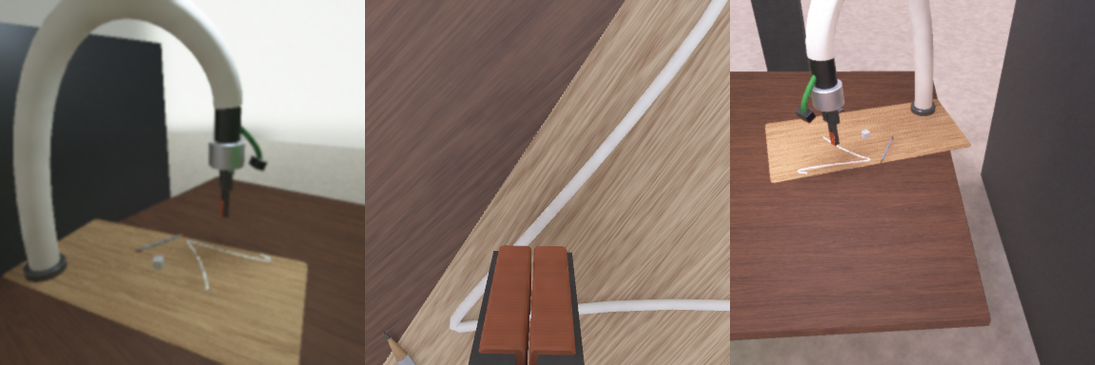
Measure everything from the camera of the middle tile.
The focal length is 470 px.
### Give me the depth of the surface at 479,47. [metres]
0.20 m

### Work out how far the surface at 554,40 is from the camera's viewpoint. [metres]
0.20 m

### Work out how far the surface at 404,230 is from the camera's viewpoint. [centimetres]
23 cm

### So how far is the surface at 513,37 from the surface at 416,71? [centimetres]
5 cm

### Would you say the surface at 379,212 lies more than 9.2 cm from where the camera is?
Yes

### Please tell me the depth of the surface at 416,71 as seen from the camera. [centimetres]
20 cm

